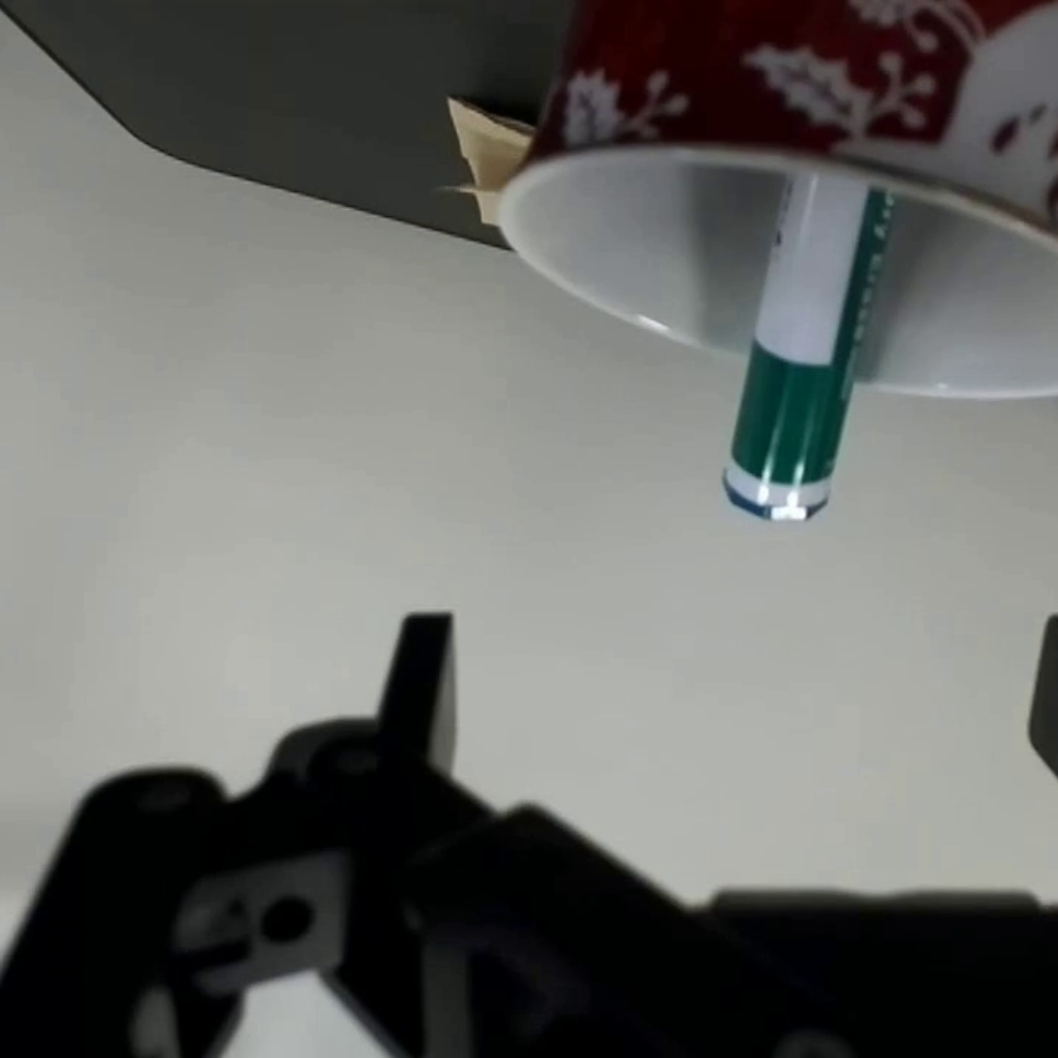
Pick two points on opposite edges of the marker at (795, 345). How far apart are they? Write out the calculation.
Actual size ≈ 1.7 cm
Edge pixels: (755, 336), (856, 359)
Apparent size = √((856 − 755)² + (359 − 336)²) = 104 px
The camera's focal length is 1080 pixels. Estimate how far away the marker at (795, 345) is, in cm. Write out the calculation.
Depth = focal length × actual size ÷ apparent size = 1080 × 1.7 ÷ 104 = 17.7 cm
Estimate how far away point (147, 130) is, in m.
0.487
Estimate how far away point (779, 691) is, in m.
0.627
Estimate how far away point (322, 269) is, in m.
0.646
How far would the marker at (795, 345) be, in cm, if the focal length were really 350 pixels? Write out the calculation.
Depth = focal length × actual size ÷ apparent size = 350 × 1.7 ÷ 104 = 5.7 cm
